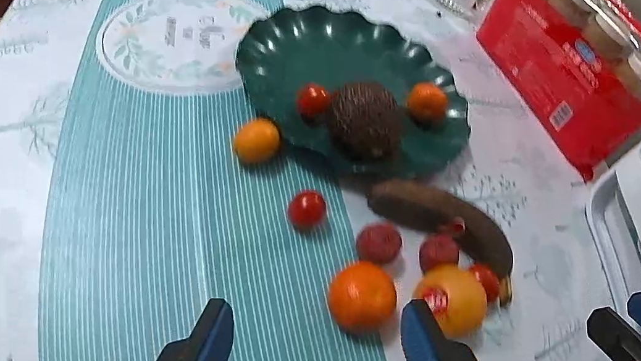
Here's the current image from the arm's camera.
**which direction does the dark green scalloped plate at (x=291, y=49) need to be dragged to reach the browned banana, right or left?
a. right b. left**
a

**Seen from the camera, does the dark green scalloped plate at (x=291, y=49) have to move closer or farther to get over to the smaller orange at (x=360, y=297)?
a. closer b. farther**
a

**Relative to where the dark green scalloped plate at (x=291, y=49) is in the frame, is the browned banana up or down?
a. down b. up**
a

